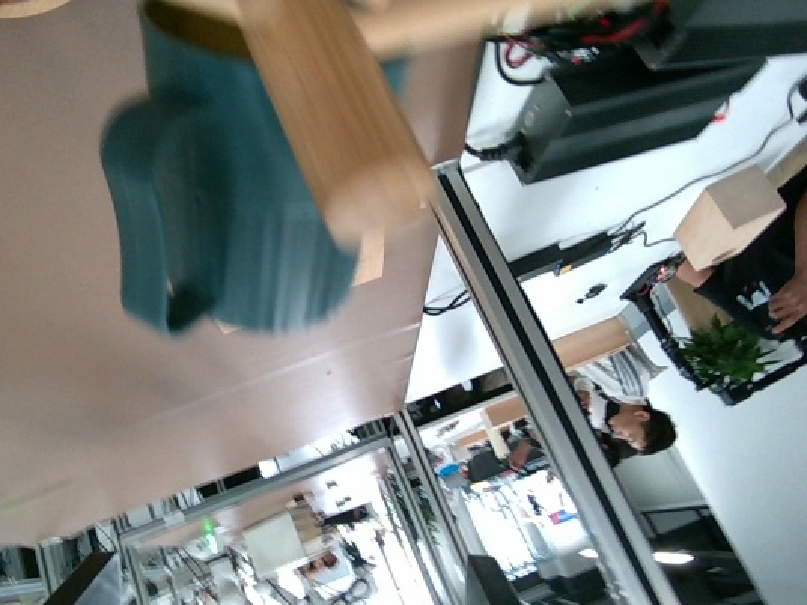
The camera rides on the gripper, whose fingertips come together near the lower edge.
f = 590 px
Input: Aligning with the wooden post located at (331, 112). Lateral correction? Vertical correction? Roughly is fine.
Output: right by 1 centimeter and up by 12 centimeters
